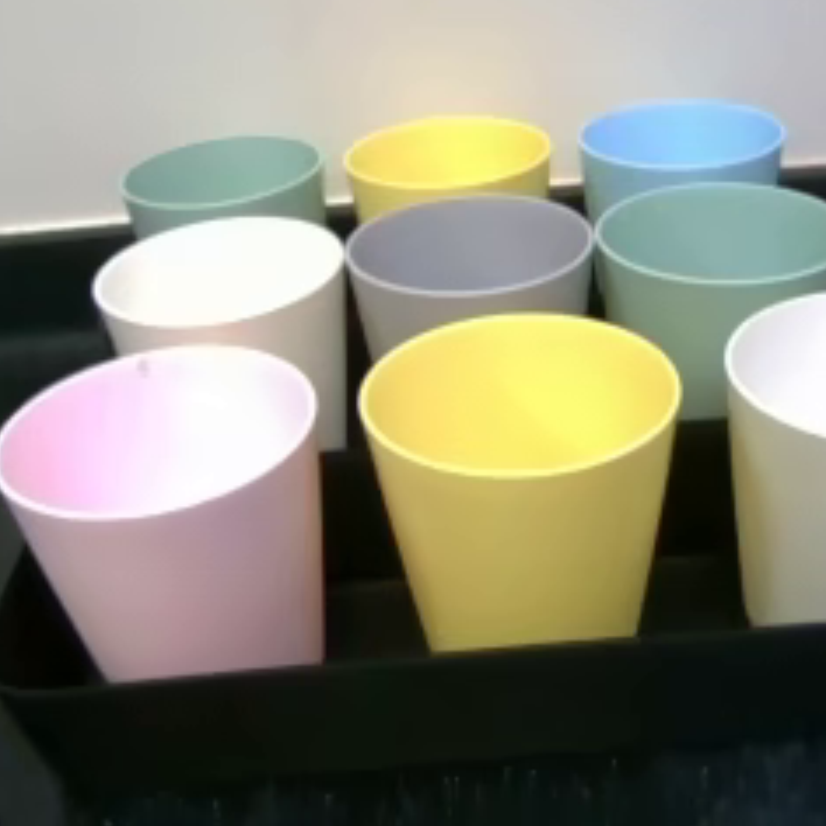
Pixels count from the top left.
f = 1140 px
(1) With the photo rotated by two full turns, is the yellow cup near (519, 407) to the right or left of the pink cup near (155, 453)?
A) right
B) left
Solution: A
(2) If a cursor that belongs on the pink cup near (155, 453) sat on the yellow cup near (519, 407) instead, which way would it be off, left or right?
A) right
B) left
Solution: A
